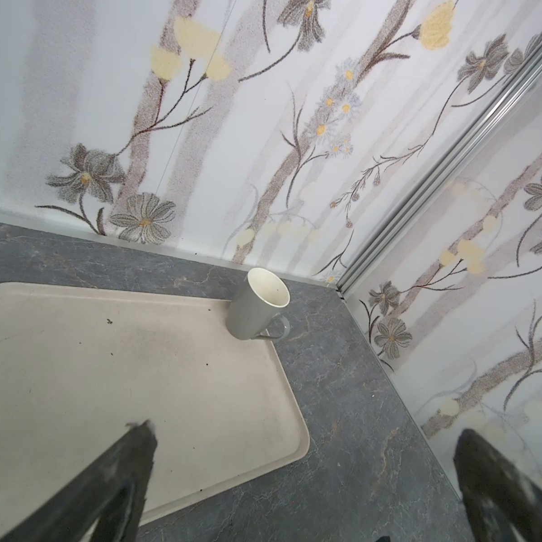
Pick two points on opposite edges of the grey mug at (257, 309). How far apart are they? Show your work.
Physical size ≈ 11.3 cm
Opposite edges: (257, 337), (258, 267)
Apparent size = √((258 - 257)² + (337 - 267)²) = 70 px
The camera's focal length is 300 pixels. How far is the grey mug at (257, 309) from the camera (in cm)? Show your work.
Depth = focal length × physical size / apparent size = 300 × 11.3 / 70 = 48.4 cm
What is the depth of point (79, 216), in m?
0.49
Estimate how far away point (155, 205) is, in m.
0.54
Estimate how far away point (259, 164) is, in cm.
58.4
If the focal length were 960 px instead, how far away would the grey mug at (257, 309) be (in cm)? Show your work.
Depth = focal length × physical size / apparent size = 960 × 11.3 / 70 = 155.0 cm
